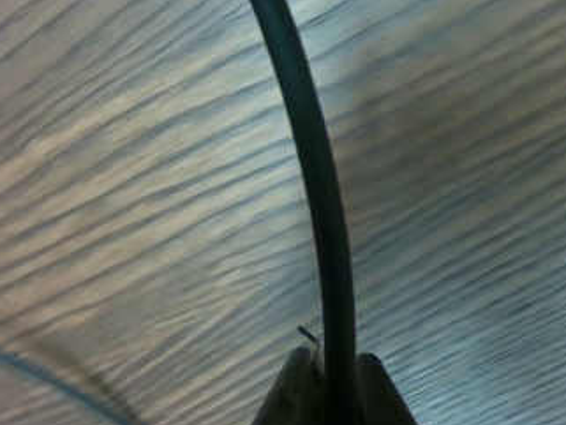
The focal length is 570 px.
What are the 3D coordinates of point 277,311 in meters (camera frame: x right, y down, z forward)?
(-0.001, 0.030, 0.180)

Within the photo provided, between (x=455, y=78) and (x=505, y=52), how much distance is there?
15 mm

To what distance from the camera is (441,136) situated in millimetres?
154

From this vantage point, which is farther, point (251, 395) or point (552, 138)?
point (251, 395)

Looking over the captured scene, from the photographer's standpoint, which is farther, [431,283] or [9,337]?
[9,337]

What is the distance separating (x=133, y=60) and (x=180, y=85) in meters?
0.01

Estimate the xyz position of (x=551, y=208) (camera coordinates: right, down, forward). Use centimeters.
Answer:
(7.5, -0.1, 15.4)

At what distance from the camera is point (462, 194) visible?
0.16m

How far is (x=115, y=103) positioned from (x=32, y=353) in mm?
91

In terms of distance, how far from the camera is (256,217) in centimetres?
17.2

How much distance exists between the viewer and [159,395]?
0.648 feet

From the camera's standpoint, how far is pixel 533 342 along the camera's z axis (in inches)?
6.53

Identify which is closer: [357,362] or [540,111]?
[357,362]

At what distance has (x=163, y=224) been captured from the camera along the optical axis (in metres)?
0.18

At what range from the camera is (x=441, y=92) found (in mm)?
151

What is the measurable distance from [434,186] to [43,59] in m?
0.12

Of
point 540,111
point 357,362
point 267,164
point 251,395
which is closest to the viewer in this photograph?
point 357,362

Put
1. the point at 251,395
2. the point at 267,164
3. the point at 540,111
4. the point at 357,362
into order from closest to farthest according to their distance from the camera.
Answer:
the point at 357,362 < the point at 540,111 < the point at 267,164 < the point at 251,395

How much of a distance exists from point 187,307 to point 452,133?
0.319 ft

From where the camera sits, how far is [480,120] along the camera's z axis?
151 mm

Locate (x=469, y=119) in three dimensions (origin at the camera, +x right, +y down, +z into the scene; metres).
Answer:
(0.051, -0.026, 0.151)

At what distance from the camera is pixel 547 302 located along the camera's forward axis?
6.36 inches
